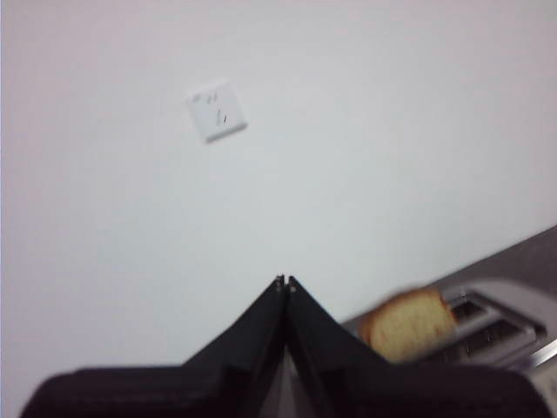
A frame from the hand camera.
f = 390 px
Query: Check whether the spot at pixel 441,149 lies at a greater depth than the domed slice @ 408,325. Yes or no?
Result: yes
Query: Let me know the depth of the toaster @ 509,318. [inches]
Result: I'd say 15.3 in.
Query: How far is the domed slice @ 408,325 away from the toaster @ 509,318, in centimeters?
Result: Approximately 9.6 cm.
